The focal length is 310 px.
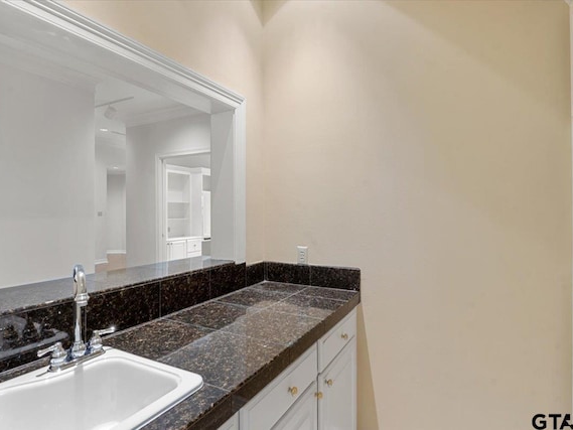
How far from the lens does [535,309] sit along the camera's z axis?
1521mm

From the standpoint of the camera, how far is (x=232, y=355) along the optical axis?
108 cm

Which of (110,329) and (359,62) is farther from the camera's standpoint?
(359,62)

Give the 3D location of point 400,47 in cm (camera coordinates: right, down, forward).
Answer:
(67, -98, 179)

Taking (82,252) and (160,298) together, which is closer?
(160,298)

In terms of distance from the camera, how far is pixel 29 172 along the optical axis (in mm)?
2829

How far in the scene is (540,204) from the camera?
1.50 metres

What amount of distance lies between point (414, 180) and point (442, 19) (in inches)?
35.4

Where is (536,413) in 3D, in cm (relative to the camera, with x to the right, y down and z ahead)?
(126, 100, 152)

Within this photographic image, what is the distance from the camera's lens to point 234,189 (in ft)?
6.37

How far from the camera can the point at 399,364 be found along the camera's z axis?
1.81 meters

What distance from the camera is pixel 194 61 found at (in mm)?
1607

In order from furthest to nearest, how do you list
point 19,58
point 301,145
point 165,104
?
point 165,104
point 19,58
point 301,145

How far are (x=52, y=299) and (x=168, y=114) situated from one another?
3.45 meters

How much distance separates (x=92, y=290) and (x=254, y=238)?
1.06 metres

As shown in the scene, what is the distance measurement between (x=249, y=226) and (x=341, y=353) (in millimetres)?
964

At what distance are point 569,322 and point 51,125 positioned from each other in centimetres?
416

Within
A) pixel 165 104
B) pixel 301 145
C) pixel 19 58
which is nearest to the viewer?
pixel 301 145

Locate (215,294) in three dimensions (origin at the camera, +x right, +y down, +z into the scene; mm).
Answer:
(-407, 456, 1783)

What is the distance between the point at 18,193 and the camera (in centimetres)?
275

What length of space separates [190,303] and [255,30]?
1.81 meters

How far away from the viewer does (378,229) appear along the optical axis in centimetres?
186
